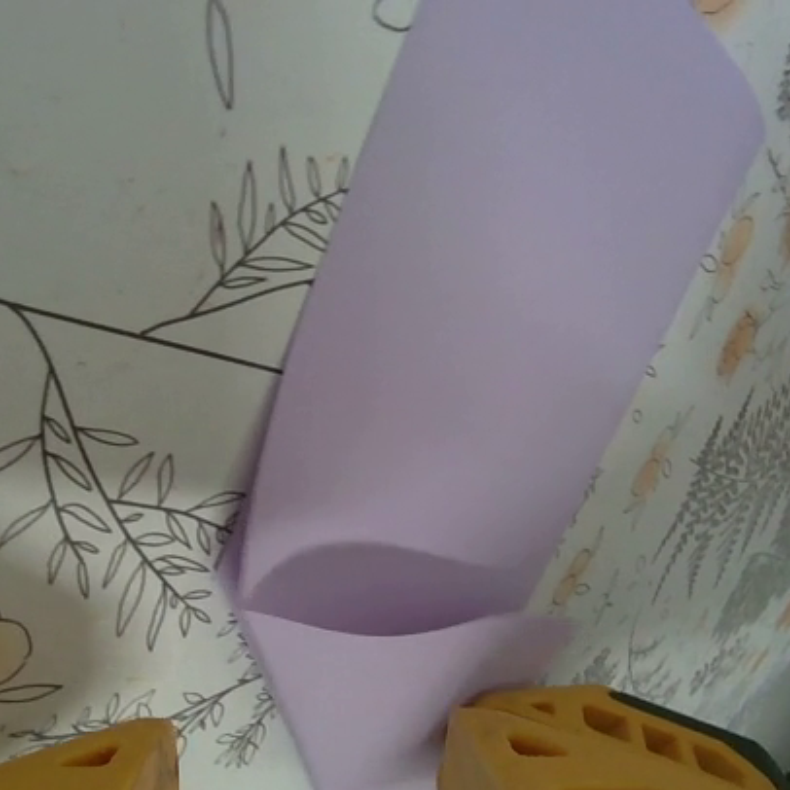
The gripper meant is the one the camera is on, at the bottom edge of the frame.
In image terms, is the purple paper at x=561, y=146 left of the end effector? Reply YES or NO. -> NO
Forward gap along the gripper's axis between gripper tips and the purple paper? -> 5.5 cm
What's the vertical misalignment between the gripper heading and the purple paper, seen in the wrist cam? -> 6.6 cm up
